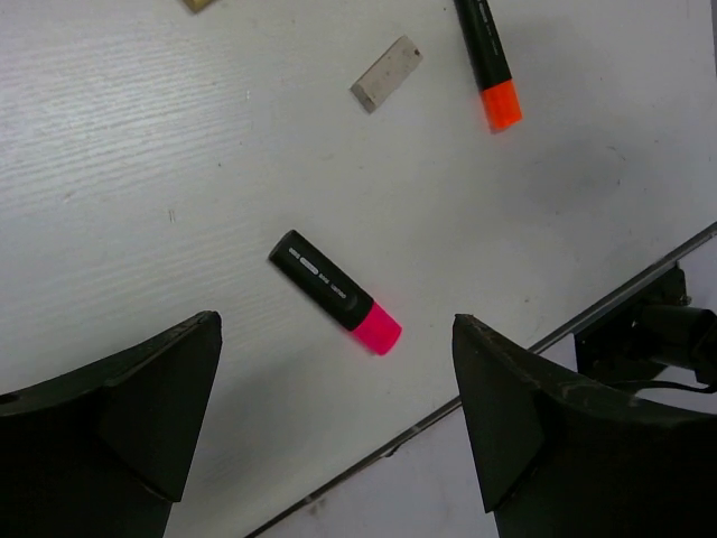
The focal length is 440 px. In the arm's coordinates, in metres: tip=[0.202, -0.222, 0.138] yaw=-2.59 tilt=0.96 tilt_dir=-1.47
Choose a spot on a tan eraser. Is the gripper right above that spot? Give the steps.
Tan eraser: pixel (401, 58)
Spot straight below the gripper: (227, 290)
Gap right in the image ~ 0.114 m
Gap up in the image ~ 0.152 m
Image right, in the arm's axes = (cos(yaw), sin(yaw)) = (cos(-2.59), sin(-2.59)) = (-0.852, -0.524)
Image up, in the arm's axes = (-sin(yaw), cos(yaw)) = (0.524, -0.852)
Move = gap right * image right + gap up * image up = 0.114 * (-0.852, -0.524) + 0.152 * (0.524, -0.852) = (-0.017, -0.189) m
New position = tip + move = (0.202, -0.222) + (-0.017, -0.189) = (0.185, -0.411) m
Distance to move = sqrt((-0.017)**2 + (-0.189)**2) = 0.190 m
Lined up (within 0.02 m)? 0.190 >= 0.02, so no
